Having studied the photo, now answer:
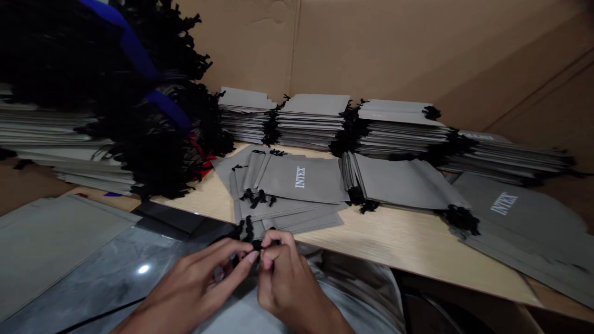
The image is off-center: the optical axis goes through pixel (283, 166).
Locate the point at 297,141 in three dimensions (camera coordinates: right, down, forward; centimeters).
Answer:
(4.5, -10.2, 45.7)

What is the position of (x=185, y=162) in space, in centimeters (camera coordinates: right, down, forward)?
(-21.6, -0.9, 32.0)

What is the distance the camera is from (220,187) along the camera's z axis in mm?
331

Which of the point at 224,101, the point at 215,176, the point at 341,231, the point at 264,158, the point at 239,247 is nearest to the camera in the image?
the point at 239,247

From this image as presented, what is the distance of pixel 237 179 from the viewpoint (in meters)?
0.329

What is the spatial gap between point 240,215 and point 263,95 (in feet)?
1.906

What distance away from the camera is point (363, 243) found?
24.4 centimetres

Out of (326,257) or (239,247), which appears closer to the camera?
(239,247)

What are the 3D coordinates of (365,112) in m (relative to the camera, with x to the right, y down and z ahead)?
(0.243, -0.209, 0.434)

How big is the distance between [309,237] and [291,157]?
0.882 feet

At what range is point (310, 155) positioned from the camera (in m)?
0.448

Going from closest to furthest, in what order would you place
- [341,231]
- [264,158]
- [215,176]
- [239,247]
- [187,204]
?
[239,247]
[341,231]
[187,204]
[215,176]
[264,158]

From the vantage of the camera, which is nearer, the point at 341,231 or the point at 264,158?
the point at 341,231

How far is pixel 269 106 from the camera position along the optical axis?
580 millimetres

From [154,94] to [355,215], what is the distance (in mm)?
448

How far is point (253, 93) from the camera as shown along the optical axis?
0.565 m

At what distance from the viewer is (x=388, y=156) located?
0.436 metres

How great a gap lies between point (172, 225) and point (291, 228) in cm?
79.0

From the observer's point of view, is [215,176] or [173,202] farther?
[215,176]

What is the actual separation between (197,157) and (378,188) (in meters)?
0.417

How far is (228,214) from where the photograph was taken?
10.85 inches

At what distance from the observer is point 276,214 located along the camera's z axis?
26.8cm

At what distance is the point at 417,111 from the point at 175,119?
59.8cm
